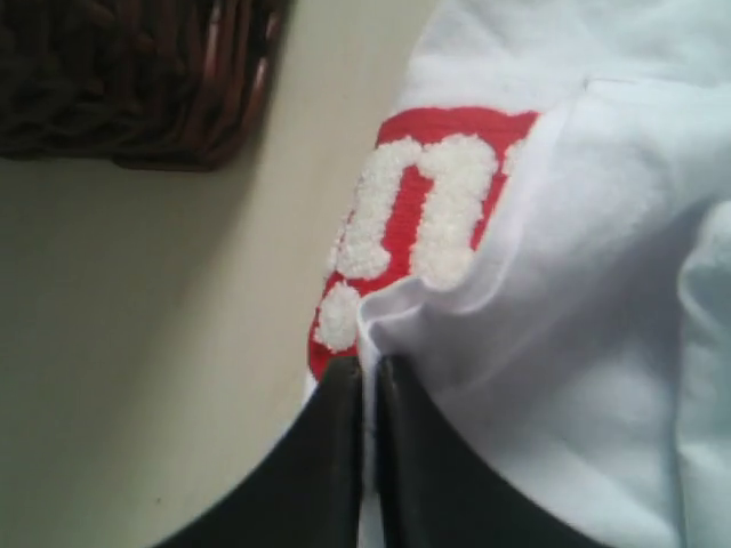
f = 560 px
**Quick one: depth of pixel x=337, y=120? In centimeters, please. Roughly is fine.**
23

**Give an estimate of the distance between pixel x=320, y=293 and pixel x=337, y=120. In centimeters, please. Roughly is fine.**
7

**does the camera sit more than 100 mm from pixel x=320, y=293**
yes

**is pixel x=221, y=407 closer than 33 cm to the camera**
yes

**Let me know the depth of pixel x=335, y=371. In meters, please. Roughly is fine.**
0.11

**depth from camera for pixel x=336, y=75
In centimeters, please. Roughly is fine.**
23

